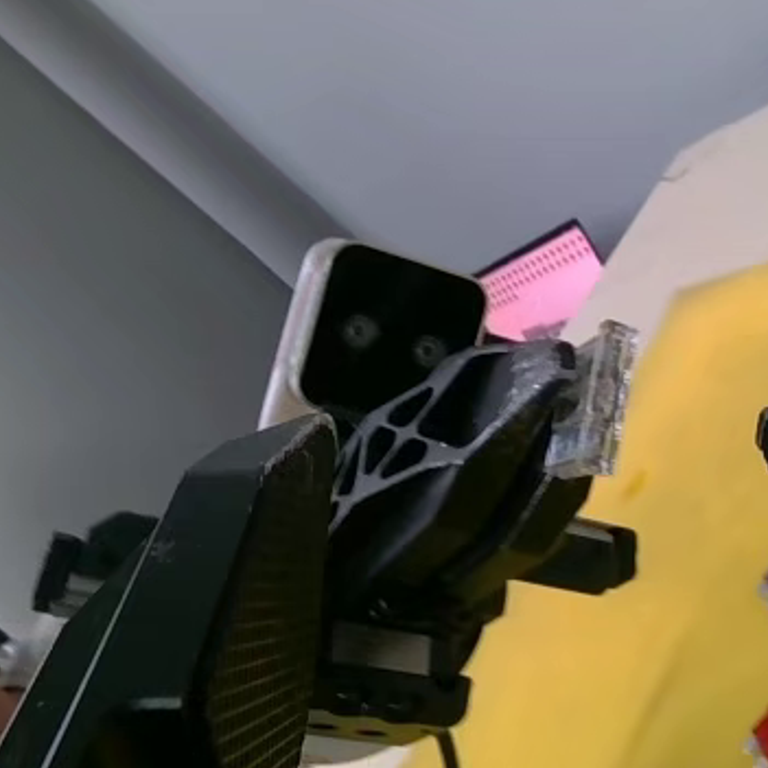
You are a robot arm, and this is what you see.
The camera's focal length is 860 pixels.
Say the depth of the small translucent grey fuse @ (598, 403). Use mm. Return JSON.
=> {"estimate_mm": 108}
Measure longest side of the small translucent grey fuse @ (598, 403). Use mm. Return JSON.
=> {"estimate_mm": 20}
